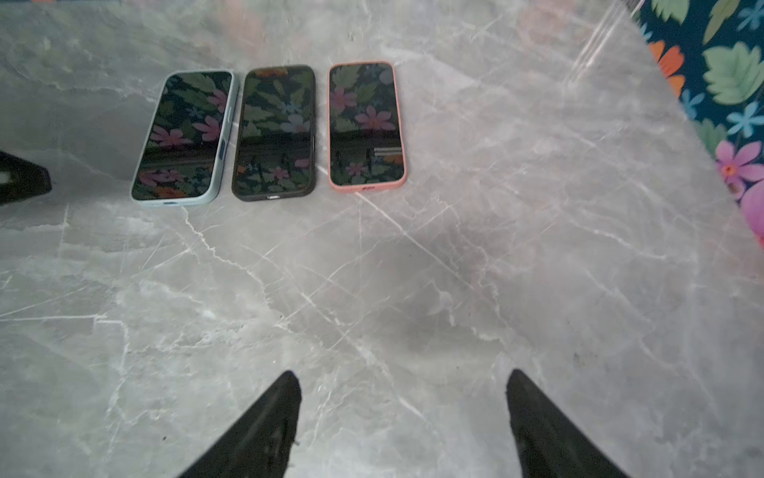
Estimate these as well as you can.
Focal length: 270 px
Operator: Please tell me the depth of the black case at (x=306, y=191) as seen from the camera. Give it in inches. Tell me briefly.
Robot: Approximately 10 inches.
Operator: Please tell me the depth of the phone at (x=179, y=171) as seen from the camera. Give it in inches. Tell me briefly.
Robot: Approximately 10 inches.
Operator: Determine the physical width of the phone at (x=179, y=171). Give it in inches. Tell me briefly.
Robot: Around 3 inches, I'd say.
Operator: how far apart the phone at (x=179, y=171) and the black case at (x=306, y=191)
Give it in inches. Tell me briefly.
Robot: About 5 inches.
